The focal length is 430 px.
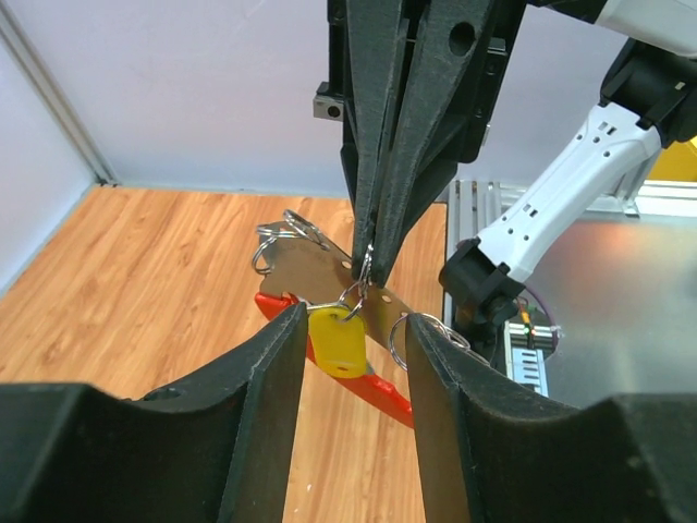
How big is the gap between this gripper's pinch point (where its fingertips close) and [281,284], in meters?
0.040

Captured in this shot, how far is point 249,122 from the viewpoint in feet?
2.504

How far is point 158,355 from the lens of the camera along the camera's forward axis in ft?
1.966

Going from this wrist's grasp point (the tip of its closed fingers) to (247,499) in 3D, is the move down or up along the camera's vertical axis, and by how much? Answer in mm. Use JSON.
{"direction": "down", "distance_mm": 24}

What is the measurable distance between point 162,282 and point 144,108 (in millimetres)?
335

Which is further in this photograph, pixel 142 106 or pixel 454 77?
pixel 142 106

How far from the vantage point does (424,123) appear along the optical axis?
0.134 meters

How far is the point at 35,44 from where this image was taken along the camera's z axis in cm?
70.6

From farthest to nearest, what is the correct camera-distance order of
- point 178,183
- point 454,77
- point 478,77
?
point 178,183 → point 478,77 → point 454,77

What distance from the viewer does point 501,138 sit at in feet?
2.383

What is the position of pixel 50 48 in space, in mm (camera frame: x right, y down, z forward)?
(-514, -365, 709)

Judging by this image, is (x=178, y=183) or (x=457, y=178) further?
(x=178, y=183)

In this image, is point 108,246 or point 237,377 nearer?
point 237,377

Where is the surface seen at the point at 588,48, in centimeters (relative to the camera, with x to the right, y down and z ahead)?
(33.1, -30.8, 59.7)

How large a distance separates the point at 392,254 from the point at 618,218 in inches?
28.01

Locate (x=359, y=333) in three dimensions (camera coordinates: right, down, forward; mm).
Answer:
(2, 27, 167)

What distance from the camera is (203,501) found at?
6.2 cm

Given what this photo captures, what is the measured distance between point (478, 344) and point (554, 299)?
0.151 m

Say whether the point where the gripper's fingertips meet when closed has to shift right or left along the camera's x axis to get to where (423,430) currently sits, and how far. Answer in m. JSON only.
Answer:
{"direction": "right", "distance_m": 0.017}

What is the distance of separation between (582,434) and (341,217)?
2.377ft

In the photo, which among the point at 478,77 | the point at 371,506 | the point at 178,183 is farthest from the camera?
the point at 178,183

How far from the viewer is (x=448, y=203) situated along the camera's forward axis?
764mm

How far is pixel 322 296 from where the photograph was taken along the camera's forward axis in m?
0.169

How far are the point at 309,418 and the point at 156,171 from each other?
640 mm

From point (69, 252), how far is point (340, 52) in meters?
0.760

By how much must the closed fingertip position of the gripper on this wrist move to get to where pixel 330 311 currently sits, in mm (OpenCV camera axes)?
(-9, -1, 13)

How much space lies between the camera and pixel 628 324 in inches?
22.78
